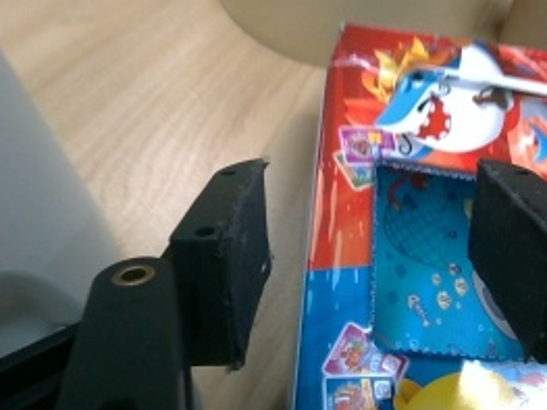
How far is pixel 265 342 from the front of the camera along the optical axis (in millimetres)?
137

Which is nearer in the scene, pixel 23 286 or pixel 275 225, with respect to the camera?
pixel 23 286

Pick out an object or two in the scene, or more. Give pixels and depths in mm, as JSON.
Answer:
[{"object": "red-and-blue snack box", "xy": [429, 269], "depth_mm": 141}]

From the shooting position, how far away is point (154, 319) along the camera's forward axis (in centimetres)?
6.4

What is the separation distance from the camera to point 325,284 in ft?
0.322

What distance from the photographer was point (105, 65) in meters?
0.196

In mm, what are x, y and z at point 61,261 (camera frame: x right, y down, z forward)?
(-44, 12, 101)

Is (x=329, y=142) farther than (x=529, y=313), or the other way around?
(x=329, y=142)

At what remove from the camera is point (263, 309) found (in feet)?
0.467

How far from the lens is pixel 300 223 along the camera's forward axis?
157 millimetres

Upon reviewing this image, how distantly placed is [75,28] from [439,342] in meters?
0.194

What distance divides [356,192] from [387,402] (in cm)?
4.8

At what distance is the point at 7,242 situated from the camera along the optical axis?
8.4 centimetres

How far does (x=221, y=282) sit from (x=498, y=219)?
0.056 m

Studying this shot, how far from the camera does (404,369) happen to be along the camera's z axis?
8.9 cm

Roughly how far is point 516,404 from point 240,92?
0.485 feet

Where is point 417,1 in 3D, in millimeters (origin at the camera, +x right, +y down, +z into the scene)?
(53, -76, 162)

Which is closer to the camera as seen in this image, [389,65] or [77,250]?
[77,250]
